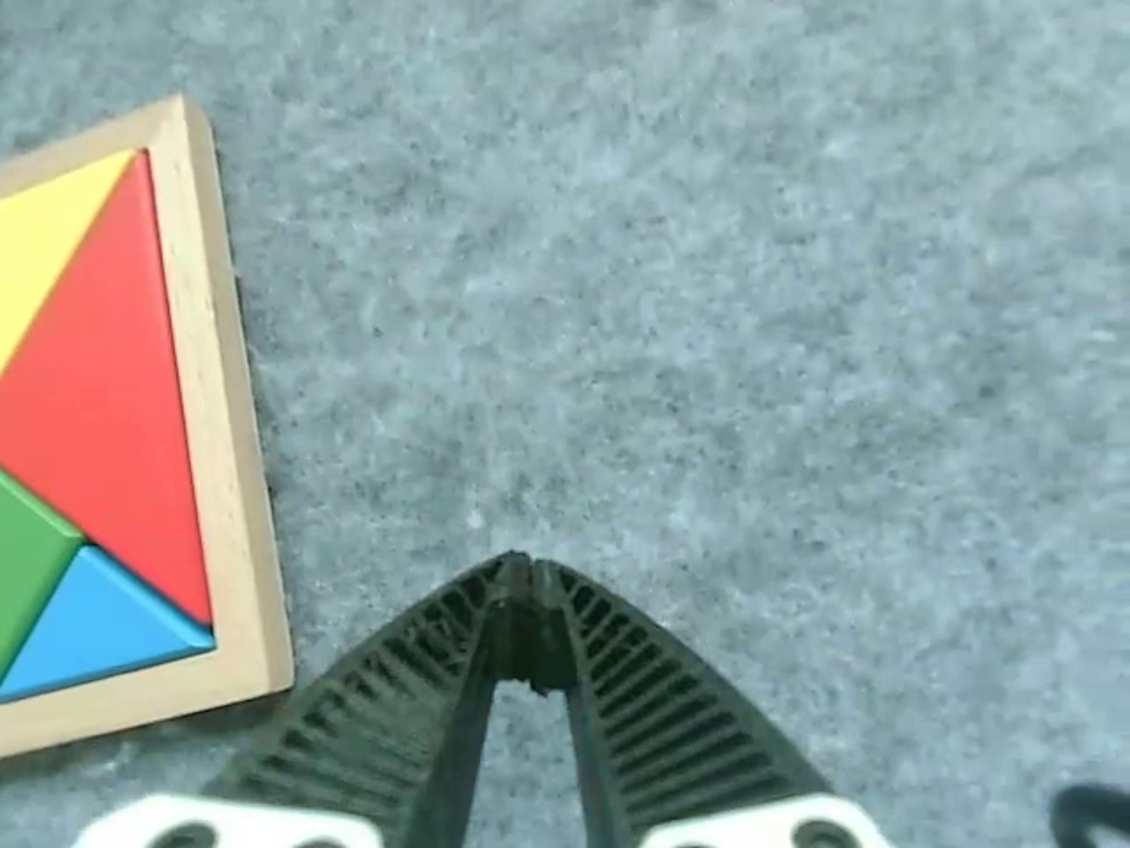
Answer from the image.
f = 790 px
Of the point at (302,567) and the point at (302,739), the point at (302,739) is higher.
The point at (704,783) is 5.0 cm above the table.
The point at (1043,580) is 0.0 cm above the table.
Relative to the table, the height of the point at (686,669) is 3.7 cm.
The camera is 13.6 cm above the table.
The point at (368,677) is 4.7 cm above the table.
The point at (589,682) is 3.9 cm above the table.
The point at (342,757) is 5.6 cm above the table.
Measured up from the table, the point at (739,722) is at 4.3 cm.
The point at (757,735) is 4.4 cm above the table.
